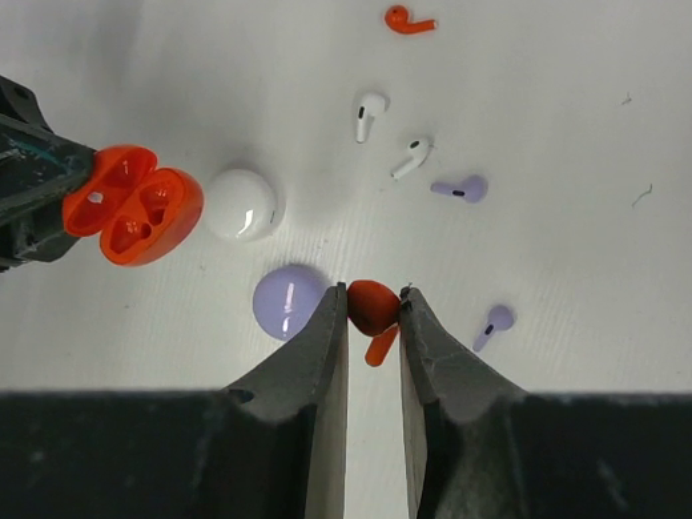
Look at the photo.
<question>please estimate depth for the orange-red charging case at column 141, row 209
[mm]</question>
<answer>212 mm</answer>
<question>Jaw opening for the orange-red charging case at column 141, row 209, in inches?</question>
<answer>1.7 in</answer>
